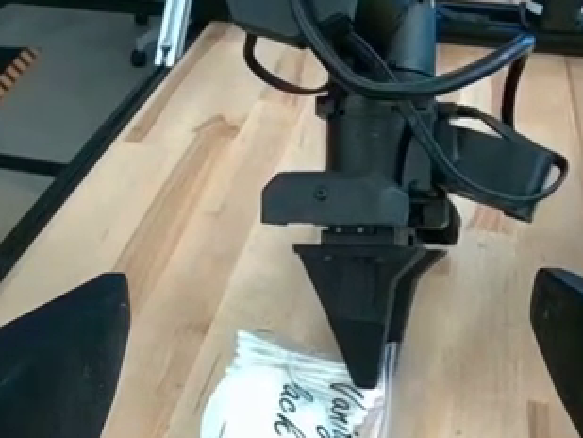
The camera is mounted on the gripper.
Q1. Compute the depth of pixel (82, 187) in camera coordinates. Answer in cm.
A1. 46 centimetres

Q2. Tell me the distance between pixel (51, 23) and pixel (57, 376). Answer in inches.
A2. 117 inches

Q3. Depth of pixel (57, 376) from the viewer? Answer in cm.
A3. 8 centimetres

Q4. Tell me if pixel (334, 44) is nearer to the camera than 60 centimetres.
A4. yes

